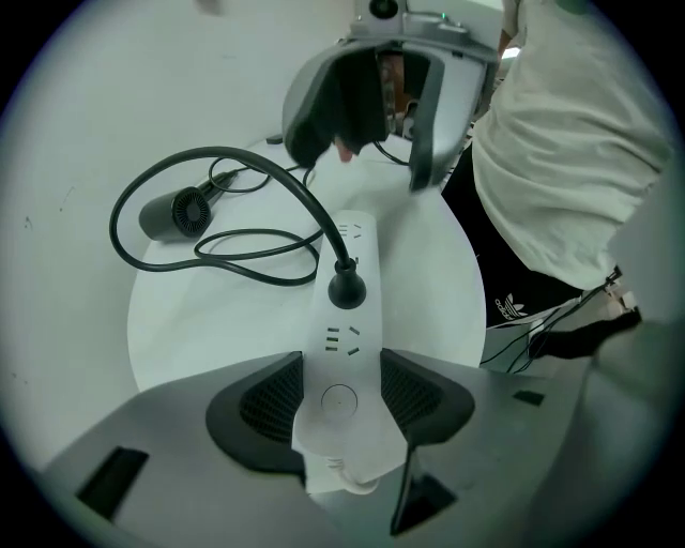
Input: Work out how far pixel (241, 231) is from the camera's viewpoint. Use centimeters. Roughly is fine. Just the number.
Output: 20
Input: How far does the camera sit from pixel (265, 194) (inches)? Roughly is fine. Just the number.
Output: 10
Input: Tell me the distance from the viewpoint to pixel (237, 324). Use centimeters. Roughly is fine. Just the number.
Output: 14
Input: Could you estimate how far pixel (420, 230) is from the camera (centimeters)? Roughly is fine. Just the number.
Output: 21
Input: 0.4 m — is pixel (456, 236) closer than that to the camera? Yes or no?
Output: yes
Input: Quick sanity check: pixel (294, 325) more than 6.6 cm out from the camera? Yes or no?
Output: yes
